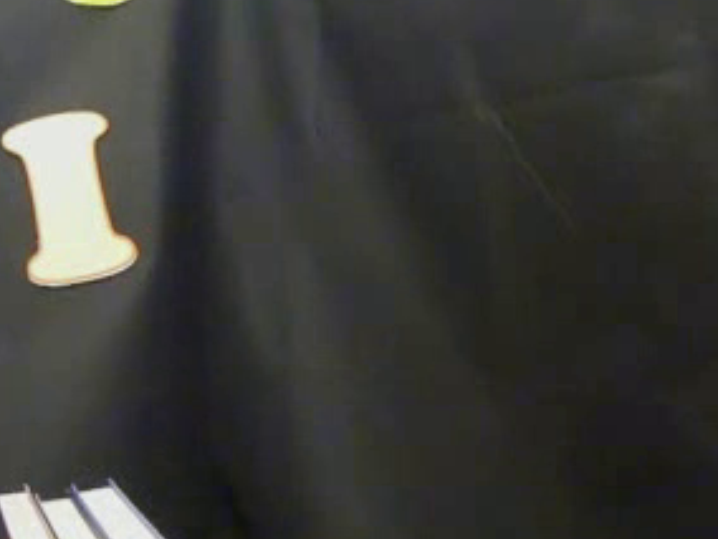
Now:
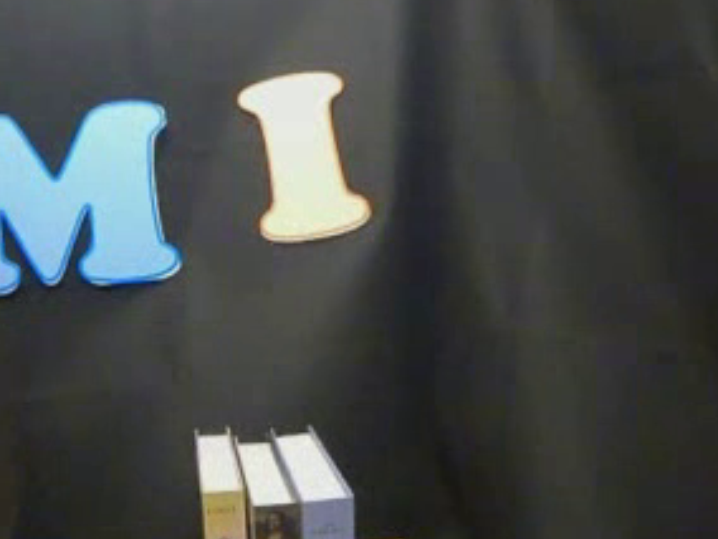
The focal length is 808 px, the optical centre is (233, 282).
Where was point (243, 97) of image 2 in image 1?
[7, 138]
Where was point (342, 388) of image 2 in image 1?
[118, 433]
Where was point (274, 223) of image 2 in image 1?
[41, 268]
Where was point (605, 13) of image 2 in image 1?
[374, 55]
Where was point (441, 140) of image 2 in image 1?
[206, 180]
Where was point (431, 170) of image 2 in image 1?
[196, 211]
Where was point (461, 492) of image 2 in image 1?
[250, 530]
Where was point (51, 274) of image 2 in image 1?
out of view
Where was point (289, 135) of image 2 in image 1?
[53, 176]
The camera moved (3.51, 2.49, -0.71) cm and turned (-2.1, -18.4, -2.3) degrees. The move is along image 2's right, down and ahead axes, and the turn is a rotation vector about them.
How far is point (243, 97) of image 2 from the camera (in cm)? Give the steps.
Same point in image 1: (7, 138)
Lens distortion: too large to triangulate
Depth ≈ 112.6 cm
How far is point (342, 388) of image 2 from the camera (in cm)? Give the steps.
Same point in image 1: (118, 433)
Lens distortion: too large to triangulate
Depth ≈ 108.5 cm
